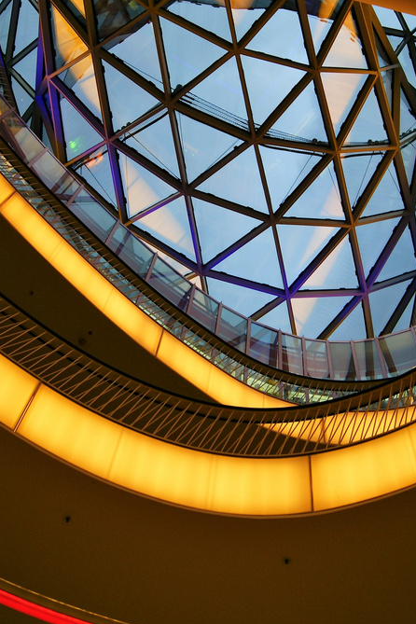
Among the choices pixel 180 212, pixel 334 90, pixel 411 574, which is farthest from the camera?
pixel 180 212

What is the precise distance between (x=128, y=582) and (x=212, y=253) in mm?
20187

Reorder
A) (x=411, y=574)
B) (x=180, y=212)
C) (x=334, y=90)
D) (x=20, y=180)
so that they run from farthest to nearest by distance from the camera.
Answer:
1. (x=180, y=212)
2. (x=334, y=90)
3. (x=20, y=180)
4. (x=411, y=574)

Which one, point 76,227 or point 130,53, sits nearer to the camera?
point 76,227

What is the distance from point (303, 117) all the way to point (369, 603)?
61.1 ft

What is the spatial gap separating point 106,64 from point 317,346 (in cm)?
1422

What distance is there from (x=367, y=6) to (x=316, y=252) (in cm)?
1017

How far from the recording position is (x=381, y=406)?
9881 millimetres

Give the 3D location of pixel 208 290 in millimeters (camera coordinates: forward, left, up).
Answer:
(28703, -26, 1026)

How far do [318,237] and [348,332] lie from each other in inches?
201

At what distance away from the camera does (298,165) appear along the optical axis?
2445 cm

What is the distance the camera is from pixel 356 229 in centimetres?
2555

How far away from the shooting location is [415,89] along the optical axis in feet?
75.5

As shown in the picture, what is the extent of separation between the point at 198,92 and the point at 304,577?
19.2 meters

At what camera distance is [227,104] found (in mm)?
23535

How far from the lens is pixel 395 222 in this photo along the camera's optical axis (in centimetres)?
2571

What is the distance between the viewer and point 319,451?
8740 millimetres

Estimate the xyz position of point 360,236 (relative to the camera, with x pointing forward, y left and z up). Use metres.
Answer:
(25.82, -6.35, 3.17)

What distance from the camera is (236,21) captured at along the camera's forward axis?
825 inches

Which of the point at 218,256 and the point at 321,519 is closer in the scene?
the point at 321,519

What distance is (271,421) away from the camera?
33.8ft

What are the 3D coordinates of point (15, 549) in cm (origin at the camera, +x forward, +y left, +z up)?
(814, 238, -292)

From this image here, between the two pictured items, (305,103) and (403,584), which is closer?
(403,584)
